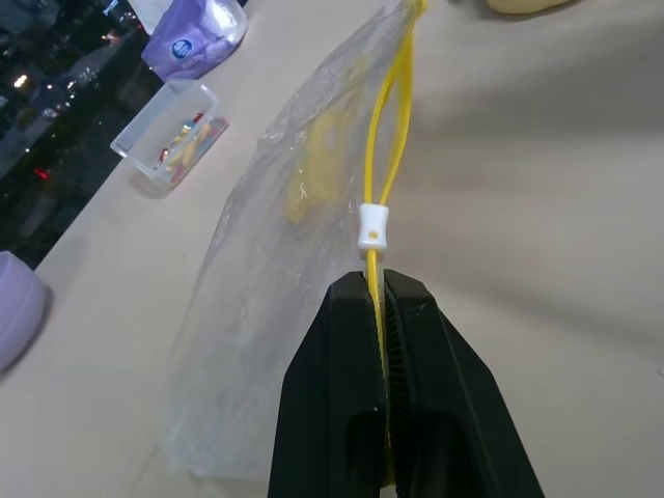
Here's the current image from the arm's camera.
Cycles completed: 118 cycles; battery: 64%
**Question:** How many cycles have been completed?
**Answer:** 118 cycles have been completed.

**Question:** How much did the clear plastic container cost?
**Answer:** Can't tell from the photo.

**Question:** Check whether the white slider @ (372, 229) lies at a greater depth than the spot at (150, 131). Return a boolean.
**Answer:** False

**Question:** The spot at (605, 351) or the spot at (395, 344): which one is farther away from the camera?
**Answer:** The spot at (605, 351).

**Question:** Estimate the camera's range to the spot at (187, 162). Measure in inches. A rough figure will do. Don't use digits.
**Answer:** Sixteen inches.

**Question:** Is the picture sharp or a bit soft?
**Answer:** The picture is a bit soft, with little fine detail.

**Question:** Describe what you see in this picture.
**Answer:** A black gripper holds a yellow drawstring with a white slider on a clear plastic bag lying on a pale table, with a small clear container, a purple packet and another purple object near a dark window.

